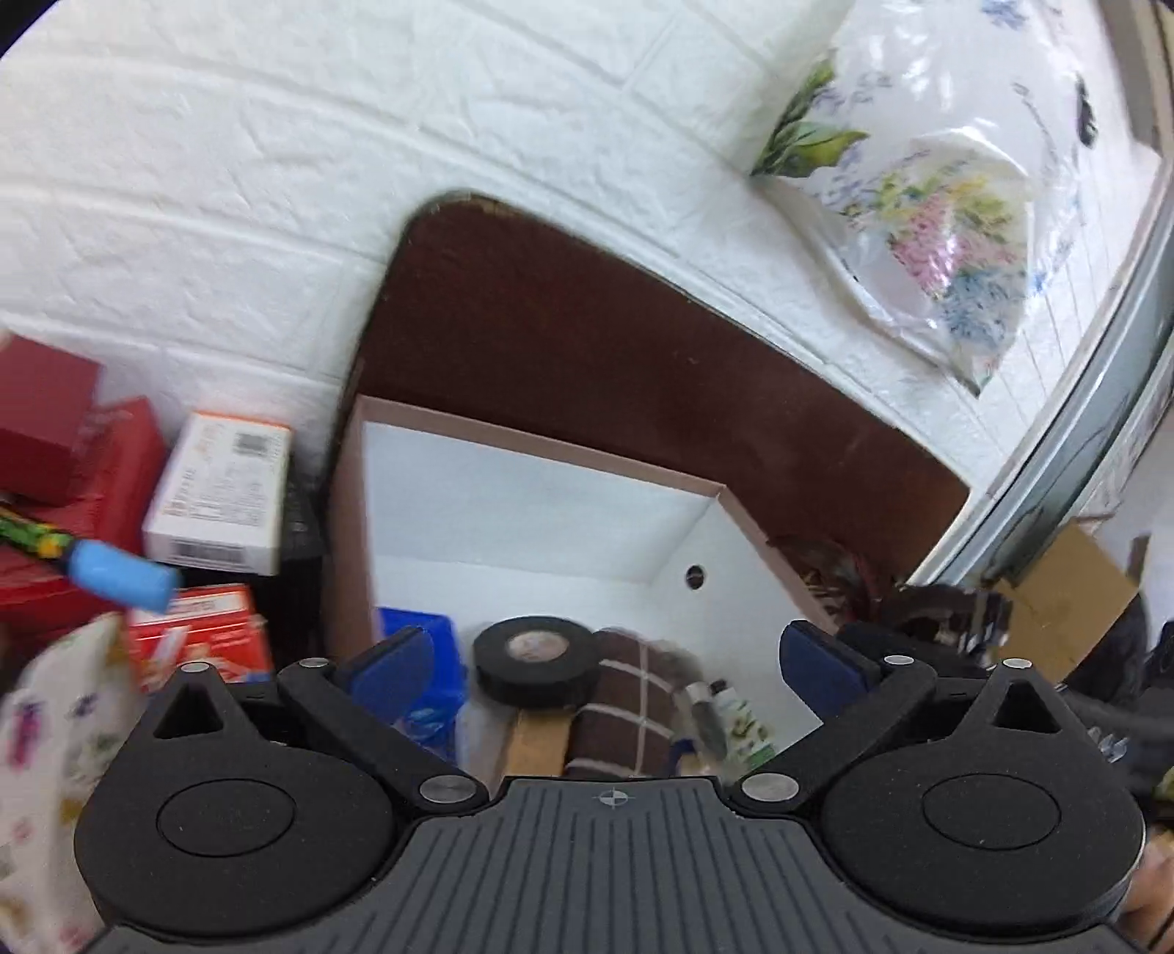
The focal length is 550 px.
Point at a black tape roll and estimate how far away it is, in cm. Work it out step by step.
Position in the image: (534, 659)
Edge pixels: (474, 662), (598, 662)
Size in pixels = 598 - 474 = 124 px
True size ~ 7.3 cm
Depth = focal length * true size / size in pixels = 550 * 7.3 / 124 = 32.4 cm
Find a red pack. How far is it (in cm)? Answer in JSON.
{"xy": [199, 635], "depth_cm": 17.2}
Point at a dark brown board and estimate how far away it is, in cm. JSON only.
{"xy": [624, 368], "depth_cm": 35.7}
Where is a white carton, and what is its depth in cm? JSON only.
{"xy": [221, 500], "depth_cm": 22.0}
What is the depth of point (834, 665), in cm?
10.8
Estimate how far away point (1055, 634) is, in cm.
109.4
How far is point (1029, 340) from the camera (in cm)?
63.1
